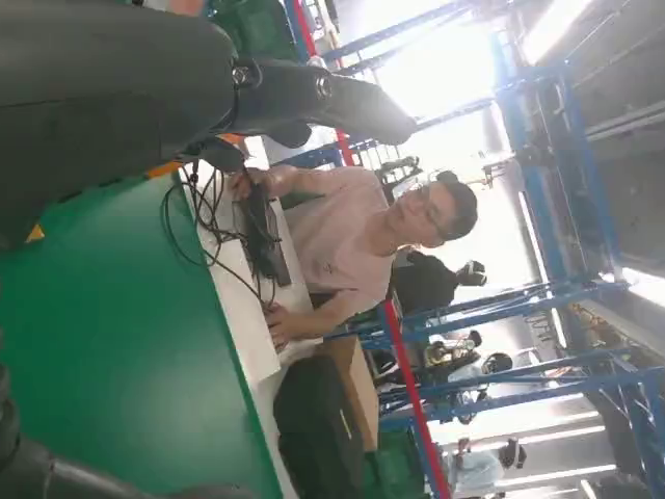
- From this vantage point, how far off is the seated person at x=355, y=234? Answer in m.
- approximately 1.344 metres
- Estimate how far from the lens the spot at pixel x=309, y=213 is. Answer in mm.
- approximately 1380 millimetres
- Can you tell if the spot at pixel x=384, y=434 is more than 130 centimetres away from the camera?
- yes
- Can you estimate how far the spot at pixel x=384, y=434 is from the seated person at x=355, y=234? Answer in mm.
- approximately 1512 millimetres
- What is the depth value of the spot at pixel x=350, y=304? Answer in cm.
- approximately 129.7 centimetres
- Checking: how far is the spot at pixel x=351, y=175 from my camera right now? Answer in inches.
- approximately 55.0 inches
